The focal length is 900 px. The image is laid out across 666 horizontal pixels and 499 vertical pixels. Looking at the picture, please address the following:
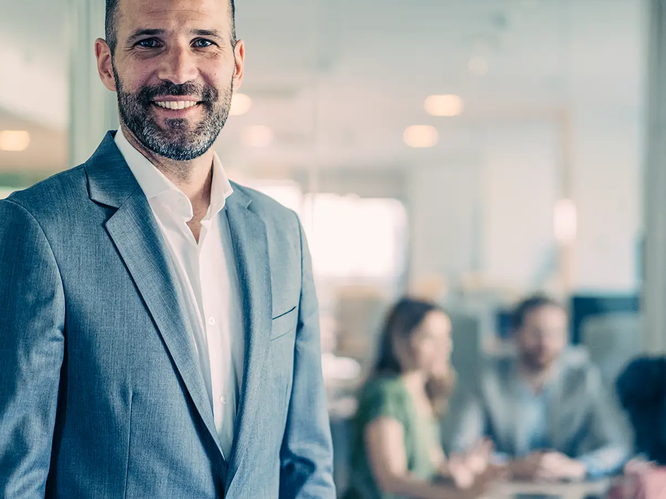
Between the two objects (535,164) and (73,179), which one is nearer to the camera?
(73,179)

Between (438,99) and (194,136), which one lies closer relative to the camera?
(194,136)

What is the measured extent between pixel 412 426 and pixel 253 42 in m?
1.34

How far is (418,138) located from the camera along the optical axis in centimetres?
292

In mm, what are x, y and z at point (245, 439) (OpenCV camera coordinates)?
(-140, 306, 1452)

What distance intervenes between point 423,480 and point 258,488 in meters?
1.56

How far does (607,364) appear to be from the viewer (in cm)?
302

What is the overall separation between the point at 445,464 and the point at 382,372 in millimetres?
397

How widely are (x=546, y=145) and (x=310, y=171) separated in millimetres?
821

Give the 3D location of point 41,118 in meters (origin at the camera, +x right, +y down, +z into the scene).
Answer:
(-0.75, -0.34, 2.35)

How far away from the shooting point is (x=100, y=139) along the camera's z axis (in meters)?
2.33

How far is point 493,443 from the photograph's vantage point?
10.2 ft

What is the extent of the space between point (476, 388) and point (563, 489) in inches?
17.5

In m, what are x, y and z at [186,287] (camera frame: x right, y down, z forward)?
(-0.24, 0.06, 1.51)

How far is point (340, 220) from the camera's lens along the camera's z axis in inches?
108

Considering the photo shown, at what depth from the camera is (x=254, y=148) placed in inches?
101

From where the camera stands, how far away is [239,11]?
2.39 metres

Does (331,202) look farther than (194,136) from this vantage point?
Yes

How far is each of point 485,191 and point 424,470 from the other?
94 cm

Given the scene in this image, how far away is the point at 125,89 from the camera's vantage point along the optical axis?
1.61m

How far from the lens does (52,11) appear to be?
7.60ft
